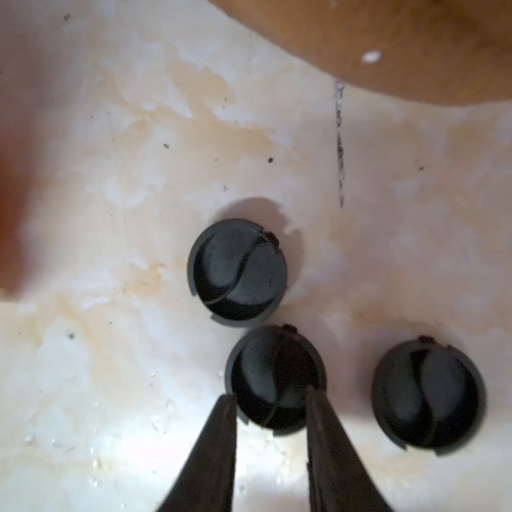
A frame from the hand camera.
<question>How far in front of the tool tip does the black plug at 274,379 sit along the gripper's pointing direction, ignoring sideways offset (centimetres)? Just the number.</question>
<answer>1.9</answer>
